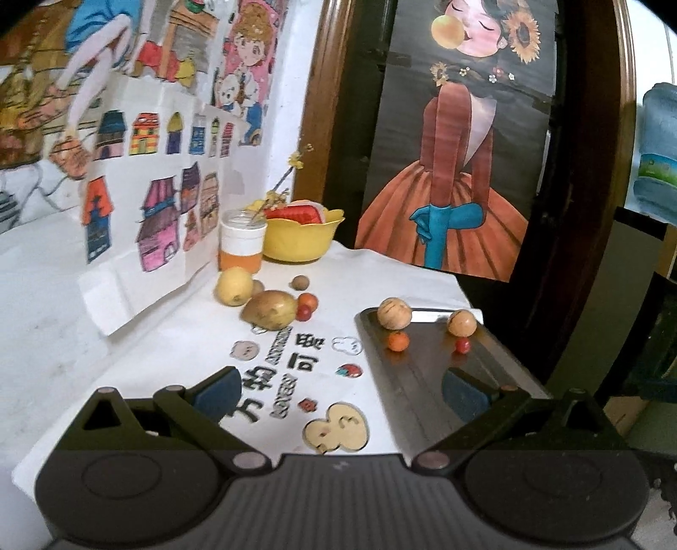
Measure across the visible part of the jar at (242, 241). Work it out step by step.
Real span ≈ 7.6 cm
Edge pixels: (220, 238), (263, 244)
Span in pixels = √((263 − 220)² + (244 − 238)²) = 43 px
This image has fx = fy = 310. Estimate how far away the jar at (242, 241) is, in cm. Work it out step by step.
Depth = focal length × real span ÷ span in pixels = 310 × 7.6 ÷ 43 = 54.8 cm
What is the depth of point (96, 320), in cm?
23.9
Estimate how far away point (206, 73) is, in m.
0.333
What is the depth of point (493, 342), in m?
0.437
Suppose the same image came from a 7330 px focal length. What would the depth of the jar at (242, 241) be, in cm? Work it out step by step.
Depth = focal length × real span ÷ span in pixels = 7330 × 7.6 ÷ 43 = 1295.5 cm
